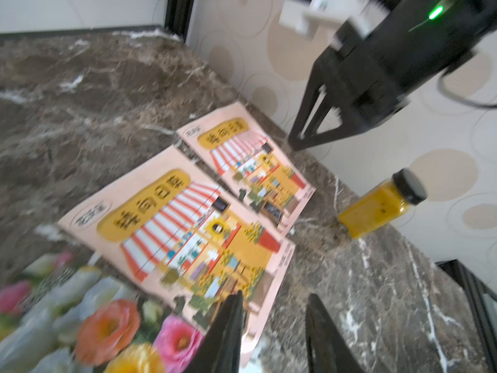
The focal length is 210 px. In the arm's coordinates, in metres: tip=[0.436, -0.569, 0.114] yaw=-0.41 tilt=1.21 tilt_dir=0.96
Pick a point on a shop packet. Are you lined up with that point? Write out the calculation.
Shop packet: at (186, 225)
Where the gripper would land if lowered vertically: (212, 331)
Offset right in the image ≈ -0.039 m
Offset up in the image ≈ 0.075 m
Image right, in the arm's axes = (cos(yaw), sin(yaw)) = (cos(-0.41), sin(-0.41)) = (0.917, -0.399)
Image up, in the arm's axes = (-sin(yaw), cos(yaw)) = (0.399, 0.917)
Move = offset right × image right + offset up × image up = -0.039 × (0.917, -0.399) + 0.075 × (0.399, 0.917) = (-0.006, 0.084) m
New position = tip + move = (0.436, -0.569) + (-0.006, 0.084) = (0.430, -0.485) m
Distance to move = √((-0.006)² + 0.084²) = 0.084 m
Lined up (within 0.02 m)? 0.084 ≥ 0.02, so no
